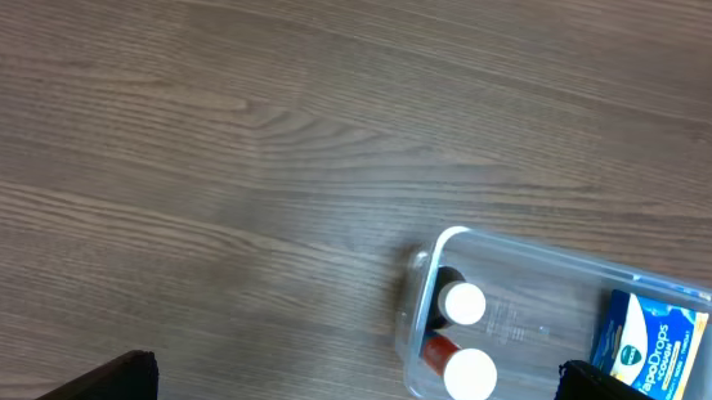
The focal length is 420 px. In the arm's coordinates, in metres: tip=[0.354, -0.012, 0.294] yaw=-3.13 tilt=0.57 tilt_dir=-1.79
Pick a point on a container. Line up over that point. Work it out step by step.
Container: pixel (547, 286)
Where the gripper would land: (308, 293)
Offset right in the picture ≈ 0.241 m
Offset up in the picture ≈ 0.007 m
Picture right, in the arm's axes = (cos(yaw), sin(yaw)) = (cos(-3.13), sin(-3.13)) = (-1.000, -0.012)
Picture up, in the arm's axes = (-sin(yaw), cos(yaw)) = (0.012, -1.000)
Move = offset right × picture right + offset up × picture up = 0.241 × (-1.000, -0.012) + 0.007 × (0.012, -1.000) = (-0.241, -0.010) m
Target = tip + move = (0.354, -0.012) + (-0.241, -0.010) = (0.113, -0.022) m
Length of the move = √((-0.241)² + (-0.010)²) = 0.241 m
Lined up before the move (within 0.02 m)? 0.241 ≥ 0.02, so no
